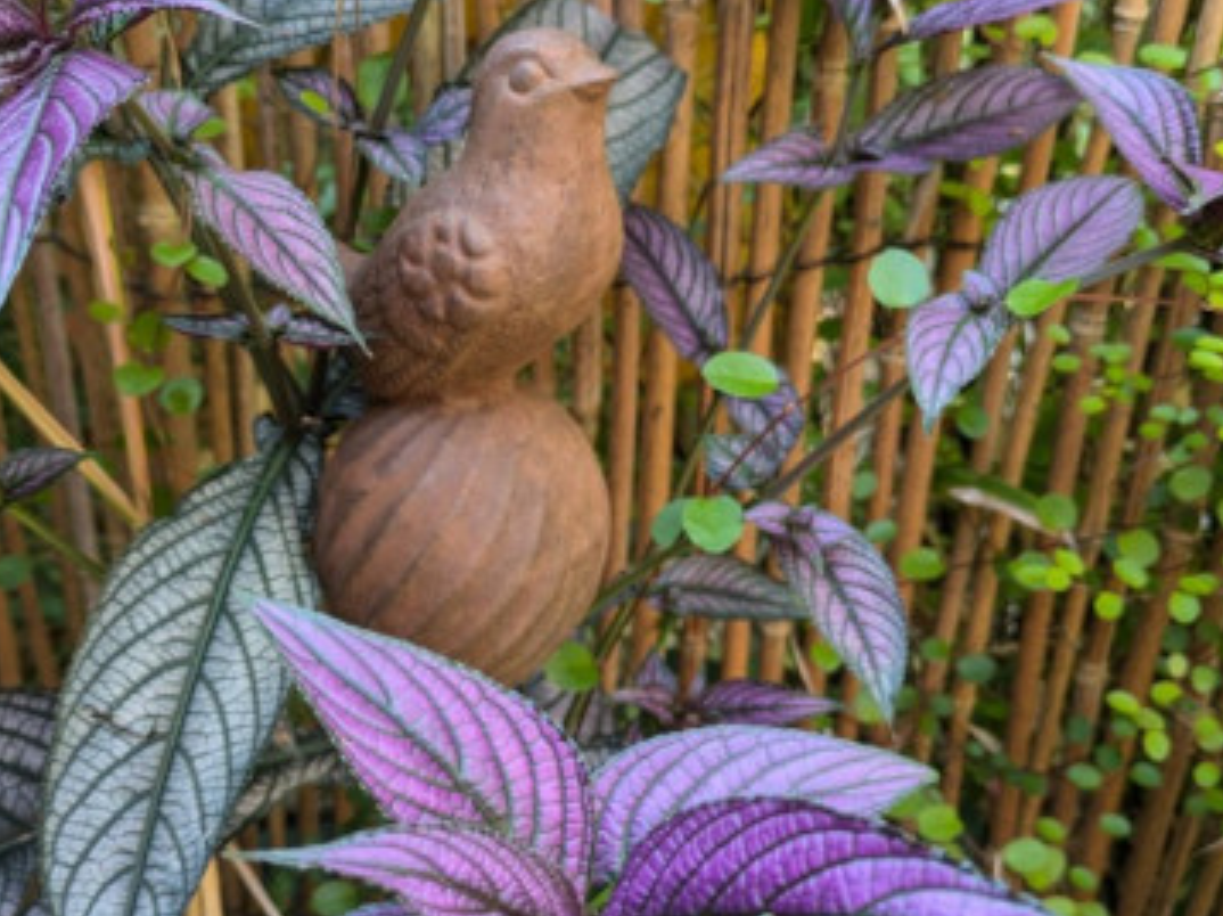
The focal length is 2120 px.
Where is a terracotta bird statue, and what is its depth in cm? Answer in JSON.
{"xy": [452, 367], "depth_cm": 55.5}
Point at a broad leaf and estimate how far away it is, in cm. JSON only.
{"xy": [165, 733], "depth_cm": 52.6}
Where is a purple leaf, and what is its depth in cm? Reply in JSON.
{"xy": [821, 910], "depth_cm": 39.9}
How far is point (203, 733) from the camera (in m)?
0.526
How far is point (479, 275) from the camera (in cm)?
53.2
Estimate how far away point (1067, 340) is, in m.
0.736
